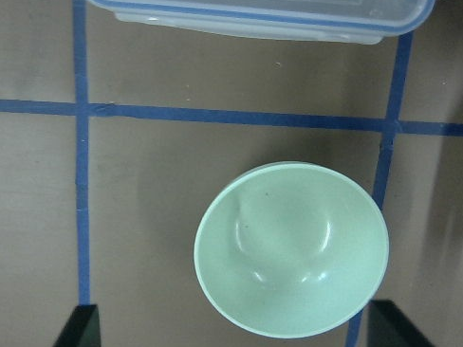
(1) Please report the distance between the lens and the green bowl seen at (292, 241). Roughly is fine.
Solution: 358 mm.
(2) Can you confirm the jaws are lined up with the green bowl to within 49 mm? True or false?
Solution: False.
